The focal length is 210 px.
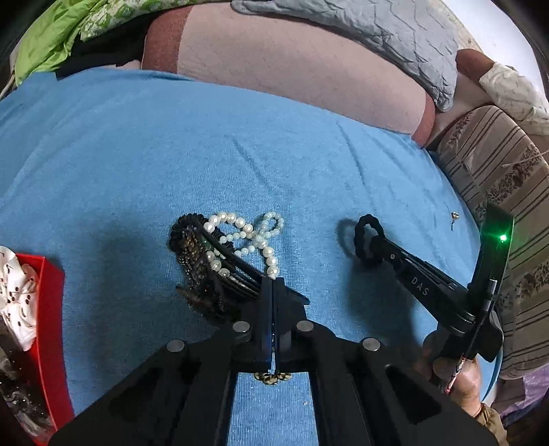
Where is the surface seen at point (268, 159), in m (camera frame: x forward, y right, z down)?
(0.243, -0.006, -0.084)

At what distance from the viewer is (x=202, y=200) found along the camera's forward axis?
0.188m

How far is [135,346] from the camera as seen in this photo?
111 millimetres

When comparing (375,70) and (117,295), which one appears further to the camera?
(375,70)

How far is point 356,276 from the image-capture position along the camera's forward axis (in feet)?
0.667

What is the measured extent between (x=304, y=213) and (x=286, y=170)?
0.198 feet

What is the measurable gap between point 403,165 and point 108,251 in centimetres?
49.8

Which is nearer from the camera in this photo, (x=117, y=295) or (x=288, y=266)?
(x=117, y=295)

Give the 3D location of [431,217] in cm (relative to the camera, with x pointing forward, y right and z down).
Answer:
(31.3, 29.4, -2.2)

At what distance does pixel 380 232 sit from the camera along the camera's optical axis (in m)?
0.221

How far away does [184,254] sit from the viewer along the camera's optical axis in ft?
0.501

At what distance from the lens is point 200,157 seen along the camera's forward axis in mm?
212

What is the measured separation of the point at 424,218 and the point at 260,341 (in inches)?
14.08

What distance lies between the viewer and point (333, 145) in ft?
1.016

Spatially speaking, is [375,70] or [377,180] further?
[375,70]

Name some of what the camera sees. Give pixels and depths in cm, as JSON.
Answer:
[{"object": "black hair comb", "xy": [237, 260], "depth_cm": 14.7}]

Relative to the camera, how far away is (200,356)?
0.062 meters

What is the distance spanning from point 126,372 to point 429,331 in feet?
1.081
